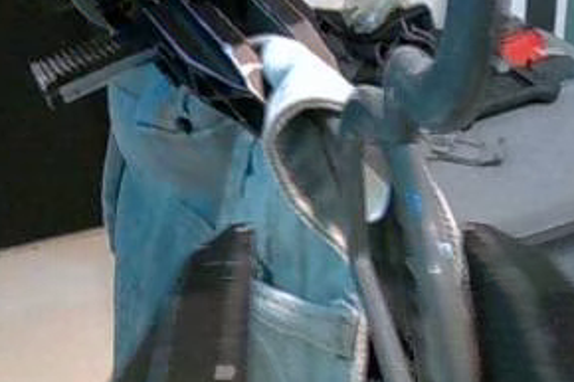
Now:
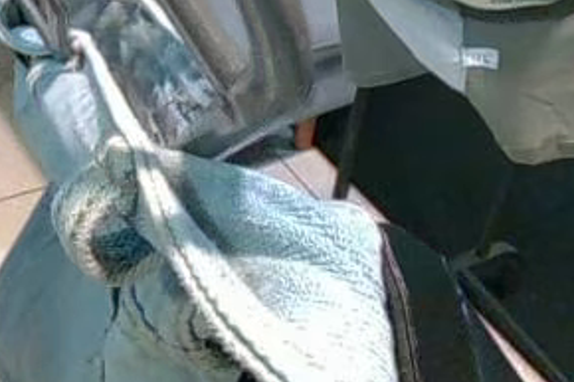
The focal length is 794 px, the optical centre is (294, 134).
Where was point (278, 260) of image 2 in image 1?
moved
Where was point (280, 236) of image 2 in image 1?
moved
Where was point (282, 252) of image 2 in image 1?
moved
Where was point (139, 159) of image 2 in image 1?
moved
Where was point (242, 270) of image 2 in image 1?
moved
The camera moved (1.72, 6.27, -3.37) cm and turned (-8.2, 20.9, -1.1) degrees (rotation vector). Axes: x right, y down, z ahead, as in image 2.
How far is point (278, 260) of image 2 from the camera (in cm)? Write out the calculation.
In image 1: it moved, so can't triangulate
Depth by eye ~ 8.7 cm
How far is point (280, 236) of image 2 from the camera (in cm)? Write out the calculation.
In image 1: it moved, so can't triangulate
Depth by eye ~ 9.0 cm
